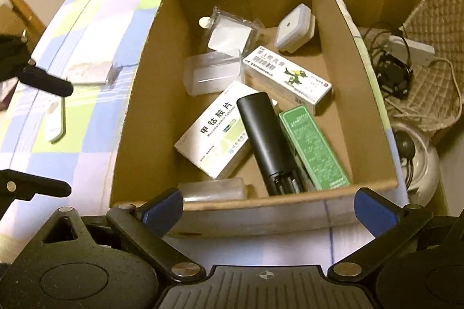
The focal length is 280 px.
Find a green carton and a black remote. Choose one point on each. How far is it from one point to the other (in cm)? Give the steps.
Green carton: pixel (313, 147), depth ≈ 26.5 cm
Black remote: pixel (267, 138), depth ≈ 30.4 cm
Gap in the image plane ≈ 4.5 cm
Depth gap = 30.4 - 26.5 = 3.9 cm
Total distance = sqrt(gap in the image plane^2 + depth gap^2) = sqrt(4.5^2 + 3.9^2) = 6.0 cm
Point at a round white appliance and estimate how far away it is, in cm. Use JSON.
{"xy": [418, 160], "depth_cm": 45.2}
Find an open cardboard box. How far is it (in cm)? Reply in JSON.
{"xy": [134, 109], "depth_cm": 23.8}
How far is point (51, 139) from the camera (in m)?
0.370
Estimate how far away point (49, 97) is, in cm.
44.3
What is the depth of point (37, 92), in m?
0.460
